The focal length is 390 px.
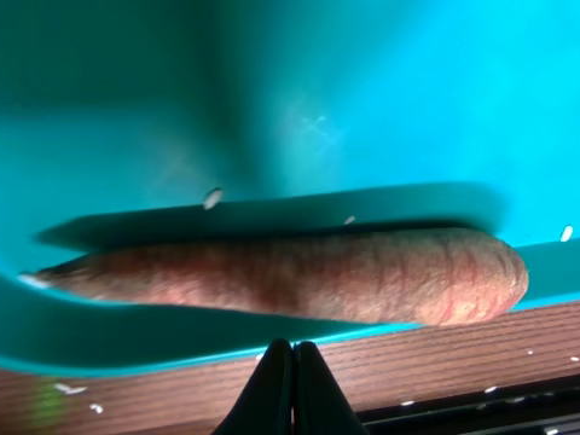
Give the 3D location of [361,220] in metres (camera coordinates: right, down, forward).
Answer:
(0.020, 0.001, 0.110)

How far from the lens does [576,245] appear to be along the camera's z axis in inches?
5.07

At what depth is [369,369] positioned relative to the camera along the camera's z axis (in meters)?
0.175

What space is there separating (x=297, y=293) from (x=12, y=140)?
0.070 m

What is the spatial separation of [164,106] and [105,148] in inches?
0.65

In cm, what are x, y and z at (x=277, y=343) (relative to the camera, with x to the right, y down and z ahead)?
(-0.3, 2.8, 8.8)

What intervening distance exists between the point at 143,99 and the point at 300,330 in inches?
2.95

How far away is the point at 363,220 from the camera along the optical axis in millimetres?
110

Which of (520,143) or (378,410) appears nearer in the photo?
(520,143)

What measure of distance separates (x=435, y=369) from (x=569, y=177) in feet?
0.368

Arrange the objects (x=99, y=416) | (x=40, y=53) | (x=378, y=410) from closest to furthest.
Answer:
(x=40, y=53) < (x=99, y=416) < (x=378, y=410)

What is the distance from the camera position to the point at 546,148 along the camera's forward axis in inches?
4.04

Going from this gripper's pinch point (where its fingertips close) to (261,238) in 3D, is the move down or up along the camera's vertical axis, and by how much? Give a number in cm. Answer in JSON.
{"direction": "up", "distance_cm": 2.8}

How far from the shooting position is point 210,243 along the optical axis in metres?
0.102

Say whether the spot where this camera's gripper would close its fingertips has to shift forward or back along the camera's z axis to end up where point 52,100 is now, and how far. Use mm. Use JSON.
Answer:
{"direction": "back", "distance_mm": 18}

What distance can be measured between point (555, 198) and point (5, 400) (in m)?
0.207

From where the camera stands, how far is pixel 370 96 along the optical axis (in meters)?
0.086

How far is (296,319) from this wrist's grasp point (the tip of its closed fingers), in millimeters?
21

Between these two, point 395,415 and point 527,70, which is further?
point 395,415

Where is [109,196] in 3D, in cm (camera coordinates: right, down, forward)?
(-4.3, -0.5, 9.3)

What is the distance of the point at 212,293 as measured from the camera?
0.096m

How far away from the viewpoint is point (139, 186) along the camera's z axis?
92mm

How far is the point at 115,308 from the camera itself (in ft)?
0.384

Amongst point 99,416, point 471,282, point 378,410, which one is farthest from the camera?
point 378,410

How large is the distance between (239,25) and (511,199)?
0.295 ft

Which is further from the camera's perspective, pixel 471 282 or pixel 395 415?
pixel 395 415

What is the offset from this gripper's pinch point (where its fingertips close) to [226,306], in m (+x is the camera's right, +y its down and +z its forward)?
(-0.016, -0.012, 0.004)
